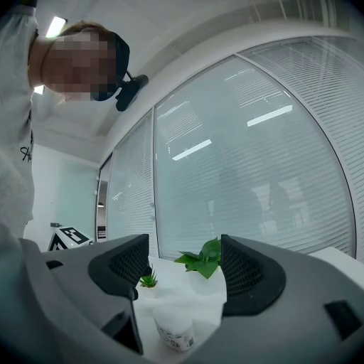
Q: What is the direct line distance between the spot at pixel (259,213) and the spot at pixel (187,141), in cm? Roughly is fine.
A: Approx. 59 centimetres.
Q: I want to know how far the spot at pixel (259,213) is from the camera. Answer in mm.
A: Approx. 386 millimetres.
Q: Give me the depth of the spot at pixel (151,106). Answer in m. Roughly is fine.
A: Approx. 1.17 metres.
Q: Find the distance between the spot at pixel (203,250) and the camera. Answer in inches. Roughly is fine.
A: Approx. 12 inches.
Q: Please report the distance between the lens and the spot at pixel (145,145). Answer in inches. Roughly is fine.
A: Approx. 40 inches.
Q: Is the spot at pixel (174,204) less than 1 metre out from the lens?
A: Yep.
